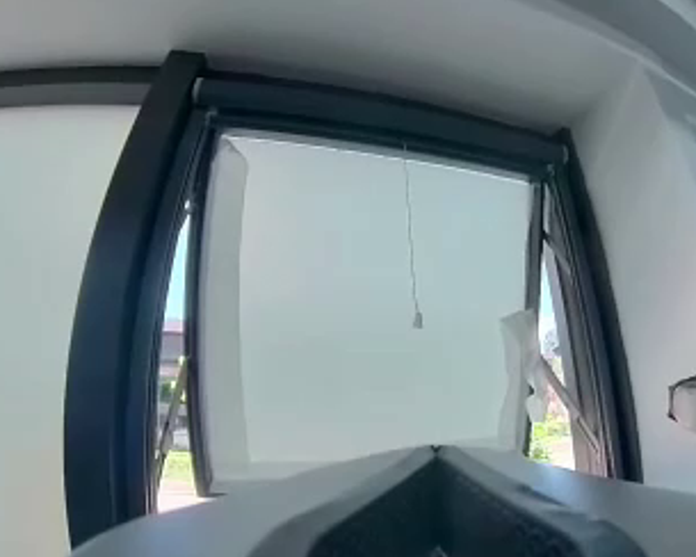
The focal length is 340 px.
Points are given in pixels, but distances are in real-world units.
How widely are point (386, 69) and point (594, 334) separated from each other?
70.8 centimetres

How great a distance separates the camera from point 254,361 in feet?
2.429

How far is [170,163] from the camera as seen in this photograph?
0.575m

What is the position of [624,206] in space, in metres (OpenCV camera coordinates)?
(0.567, -0.152, 0.557)

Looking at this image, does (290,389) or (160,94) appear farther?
(290,389)

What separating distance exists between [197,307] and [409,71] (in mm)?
644

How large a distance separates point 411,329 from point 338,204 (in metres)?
0.329

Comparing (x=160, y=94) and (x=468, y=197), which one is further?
(x=468, y=197)

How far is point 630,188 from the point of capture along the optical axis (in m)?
0.536

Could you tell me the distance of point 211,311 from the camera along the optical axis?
2.390 ft

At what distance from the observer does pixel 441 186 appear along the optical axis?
0.793m

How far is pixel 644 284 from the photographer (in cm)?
50.4

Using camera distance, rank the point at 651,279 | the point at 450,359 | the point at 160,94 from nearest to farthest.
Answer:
the point at 651,279 < the point at 160,94 < the point at 450,359

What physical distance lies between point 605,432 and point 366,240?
0.653 metres

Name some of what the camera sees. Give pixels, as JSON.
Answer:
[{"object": "cord", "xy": [411, 245]}]

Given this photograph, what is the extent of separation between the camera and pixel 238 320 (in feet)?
2.417

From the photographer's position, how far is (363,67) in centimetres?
64.5

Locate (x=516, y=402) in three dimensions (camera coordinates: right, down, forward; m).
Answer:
(0.421, 0.331, 0.787)
